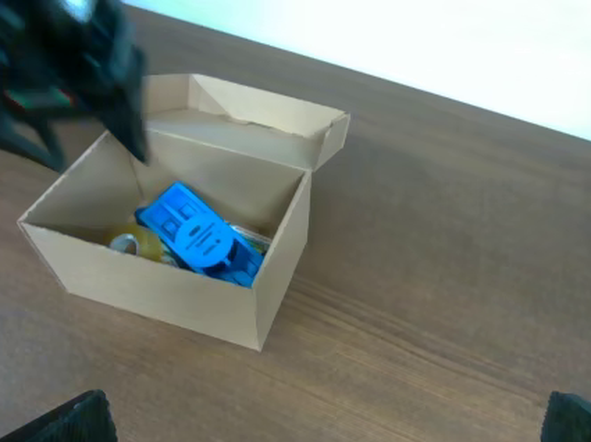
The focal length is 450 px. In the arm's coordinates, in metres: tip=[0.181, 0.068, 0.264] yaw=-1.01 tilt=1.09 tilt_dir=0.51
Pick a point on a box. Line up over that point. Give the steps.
Box: pixel (242, 139)
Spot straight below the gripper: below the picture
Offset right in the picture ≈ -0.074 m
Offset up in the picture ≈ 0.328 m
Picture right, in the arm's axes = (cos(yaw), sin(yaw)) = (cos(-1.01), sin(-1.01)) = (0.532, -0.847)
Picture up, in the arm's axes = (-sin(yaw), cos(yaw)) = (0.847, 0.532)
Move = offset right * picture right + offset up * picture up = -0.074 * (0.532, -0.847) + 0.328 * (0.847, 0.532) = (0.238, 0.237) m
Goal = tip + move = (0.181, 0.068) + (0.238, 0.237) = (0.419, 0.305) m
Distance to move = sqrt(0.238^2 + 0.237^2) = 0.336 m
Already lined up (within 0.02 m)? 0.336 >= 0.02, so no
